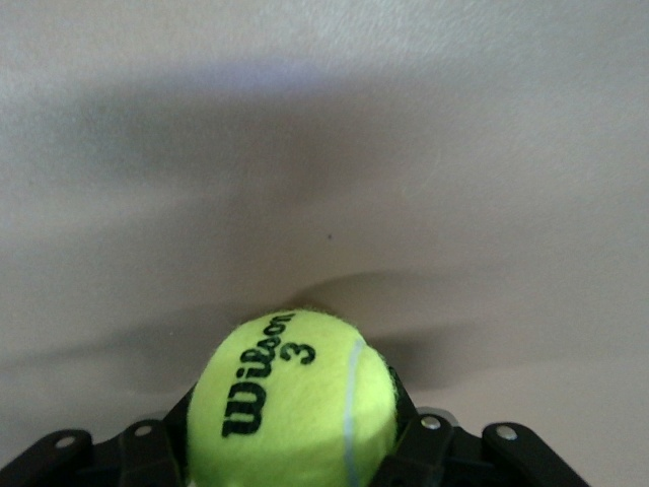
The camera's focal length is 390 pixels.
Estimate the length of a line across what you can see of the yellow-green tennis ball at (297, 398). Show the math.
True size: about 6.1 cm
Endpoints: (192, 398), (394, 398)
Apparent size = 394 - 192 = 202 px
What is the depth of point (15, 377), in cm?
16.5
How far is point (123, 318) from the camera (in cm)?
15.4
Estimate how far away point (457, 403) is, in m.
0.174
